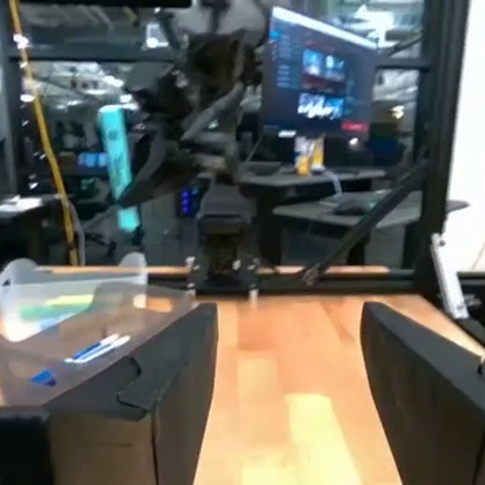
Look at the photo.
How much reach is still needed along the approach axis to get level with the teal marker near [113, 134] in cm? 34.3 centimeters
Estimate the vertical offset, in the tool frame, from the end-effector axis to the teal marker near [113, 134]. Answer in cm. up 1.4 centimeters
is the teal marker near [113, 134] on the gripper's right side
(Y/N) N
